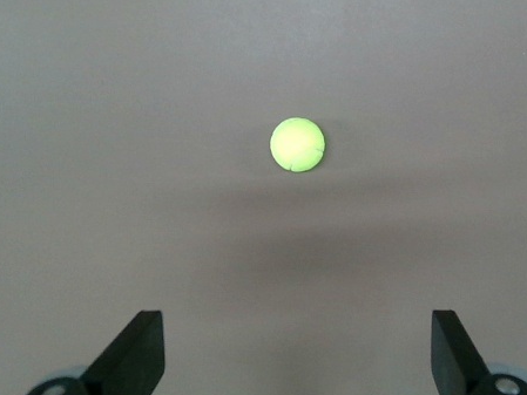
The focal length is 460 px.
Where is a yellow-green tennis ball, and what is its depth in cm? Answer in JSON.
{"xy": [296, 143], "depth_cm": 54.2}
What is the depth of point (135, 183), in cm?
60.3
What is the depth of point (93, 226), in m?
0.612
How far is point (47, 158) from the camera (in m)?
0.599
